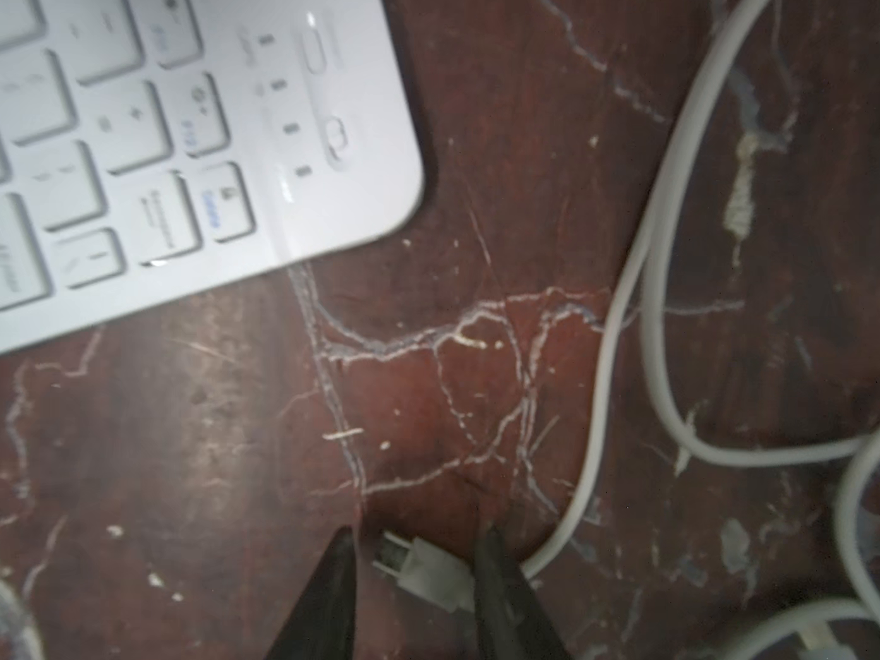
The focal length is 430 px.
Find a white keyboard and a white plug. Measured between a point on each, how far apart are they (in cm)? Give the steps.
White keyboard: pixel (14, 129), depth ~ 8.7 cm
White plug: pixel (424, 572), depth ~ 10.1 cm
Gap in the image plane ~ 12.5 cm
Depth gap = 10.1 - 8.7 = 1.4 cm
Distance = sqrt(gap in the image plane**2 + depth gap**2) = sqrt(12.5**2 + 1.4**2) = 12.6 cm
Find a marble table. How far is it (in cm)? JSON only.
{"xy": [146, 491], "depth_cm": 10.1}
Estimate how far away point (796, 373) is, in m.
0.096
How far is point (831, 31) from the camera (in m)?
0.086
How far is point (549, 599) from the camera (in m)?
0.104
